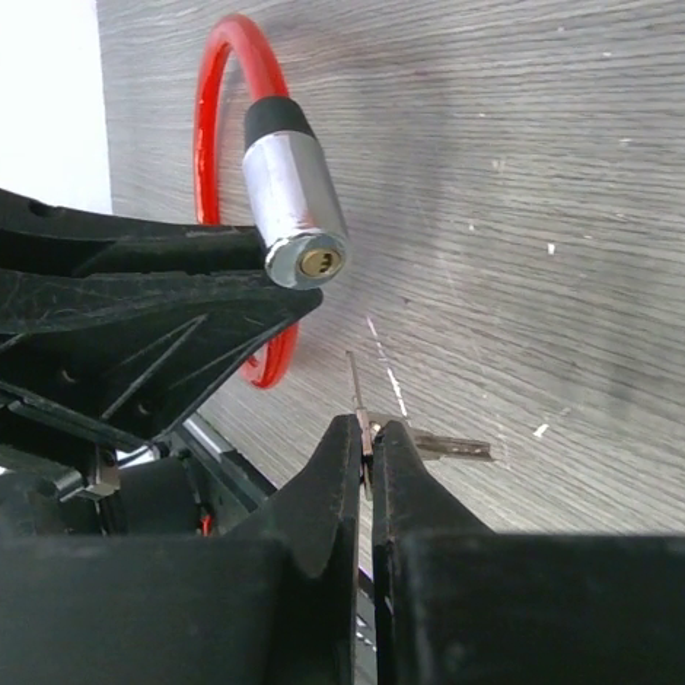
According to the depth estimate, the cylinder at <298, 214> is 0.17 m from the camera.
